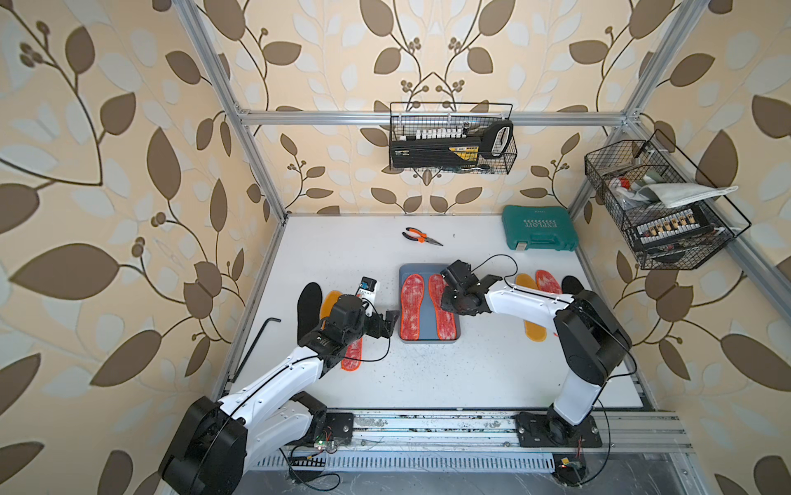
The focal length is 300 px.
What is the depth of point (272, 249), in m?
1.182
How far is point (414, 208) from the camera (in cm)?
124.7
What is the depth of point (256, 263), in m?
1.117
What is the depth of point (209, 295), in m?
0.838
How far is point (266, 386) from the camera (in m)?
0.491
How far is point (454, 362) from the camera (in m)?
0.866
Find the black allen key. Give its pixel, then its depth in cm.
(268, 319), 94.6 cm
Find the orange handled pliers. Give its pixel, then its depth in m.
(422, 238), 1.140 m
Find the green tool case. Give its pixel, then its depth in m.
(526, 227), 1.129 m
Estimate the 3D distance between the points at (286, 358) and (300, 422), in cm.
15.4
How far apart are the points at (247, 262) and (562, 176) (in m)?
1.163
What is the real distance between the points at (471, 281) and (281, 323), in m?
0.603
